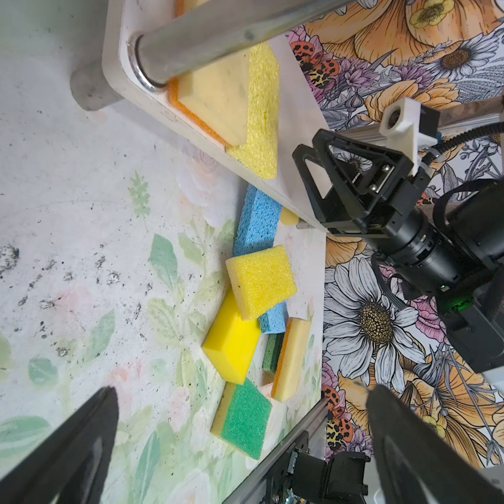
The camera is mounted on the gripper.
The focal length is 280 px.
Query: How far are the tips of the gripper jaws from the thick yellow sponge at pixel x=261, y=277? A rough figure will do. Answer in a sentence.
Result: The thick yellow sponge at pixel x=261, y=277 sits 10in from the gripper's fingertips.
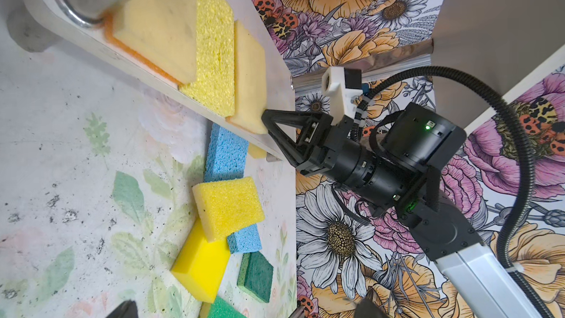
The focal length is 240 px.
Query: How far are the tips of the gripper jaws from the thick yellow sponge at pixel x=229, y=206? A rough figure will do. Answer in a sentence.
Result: The thick yellow sponge at pixel x=229, y=206 sits 9in from the gripper's fingertips.
